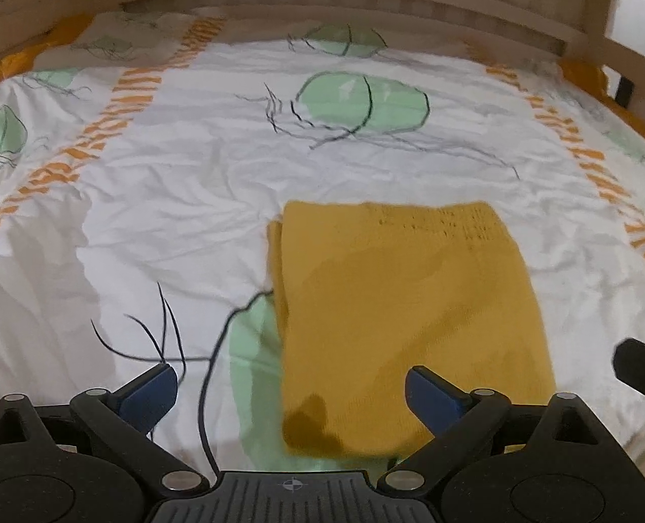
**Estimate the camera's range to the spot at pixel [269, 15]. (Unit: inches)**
41.3 inches

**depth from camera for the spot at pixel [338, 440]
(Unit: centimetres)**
20.0 centimetres

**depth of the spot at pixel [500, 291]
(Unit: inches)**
10.4 inches

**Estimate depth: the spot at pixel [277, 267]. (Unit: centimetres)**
29.1 centimetres

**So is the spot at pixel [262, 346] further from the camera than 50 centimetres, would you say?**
no

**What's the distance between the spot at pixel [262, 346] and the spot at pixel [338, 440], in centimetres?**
8.3 centimetres

